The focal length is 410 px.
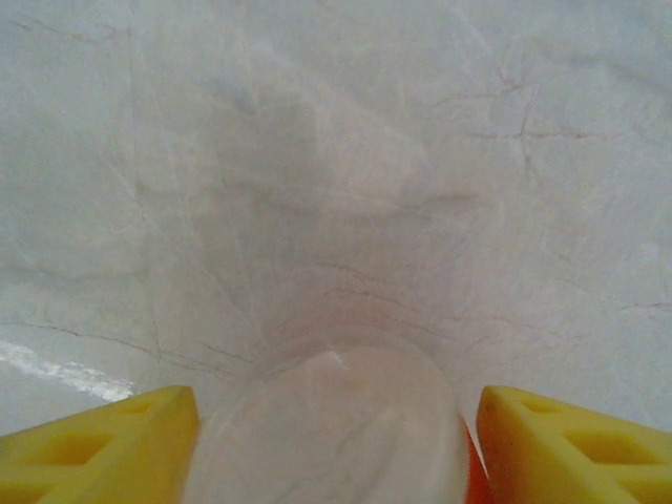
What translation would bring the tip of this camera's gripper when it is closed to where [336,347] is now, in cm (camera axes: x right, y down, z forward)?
(0.0, -0.6, 3.5)

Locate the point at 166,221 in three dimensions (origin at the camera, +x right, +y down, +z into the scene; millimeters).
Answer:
(-44, -9, 110)

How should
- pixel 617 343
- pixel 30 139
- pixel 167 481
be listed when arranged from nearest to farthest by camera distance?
pixel 167 481 → pixel 30 139 → pixel 617 343

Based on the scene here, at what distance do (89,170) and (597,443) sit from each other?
124mm

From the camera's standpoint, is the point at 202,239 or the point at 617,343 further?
the point at 617,343

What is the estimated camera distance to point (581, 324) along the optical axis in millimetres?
141

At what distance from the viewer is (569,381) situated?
0.147 metres

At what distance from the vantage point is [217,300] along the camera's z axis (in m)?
0.118

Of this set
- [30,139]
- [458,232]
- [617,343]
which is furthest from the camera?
[617,343]

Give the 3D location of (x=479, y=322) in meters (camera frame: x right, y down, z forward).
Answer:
(0.048, 0.023, 0.134)

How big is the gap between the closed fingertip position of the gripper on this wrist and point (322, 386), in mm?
27

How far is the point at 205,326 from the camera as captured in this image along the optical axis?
0.119 metres

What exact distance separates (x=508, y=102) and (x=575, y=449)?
92mm

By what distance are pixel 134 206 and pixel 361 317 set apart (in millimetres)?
71

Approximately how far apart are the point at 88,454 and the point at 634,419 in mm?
183

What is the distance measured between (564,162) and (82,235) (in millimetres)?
139

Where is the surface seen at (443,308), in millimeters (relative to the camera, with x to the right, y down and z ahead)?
(36, 17, 130)

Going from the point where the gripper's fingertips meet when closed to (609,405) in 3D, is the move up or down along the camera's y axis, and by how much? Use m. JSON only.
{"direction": "down", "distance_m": 0.022}

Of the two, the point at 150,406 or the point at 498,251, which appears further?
the point at 498,251

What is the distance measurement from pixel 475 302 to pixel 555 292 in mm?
29

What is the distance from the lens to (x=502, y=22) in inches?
4.35

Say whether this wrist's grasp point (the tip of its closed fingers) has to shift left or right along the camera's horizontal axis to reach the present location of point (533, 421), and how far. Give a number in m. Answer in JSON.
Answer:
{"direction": "right", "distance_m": 0.034}

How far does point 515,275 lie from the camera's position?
0.432 ft

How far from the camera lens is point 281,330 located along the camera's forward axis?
12.3 cm

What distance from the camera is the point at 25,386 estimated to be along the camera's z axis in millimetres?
115

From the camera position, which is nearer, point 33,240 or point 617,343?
point 33,240

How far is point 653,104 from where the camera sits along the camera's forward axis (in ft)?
0.407
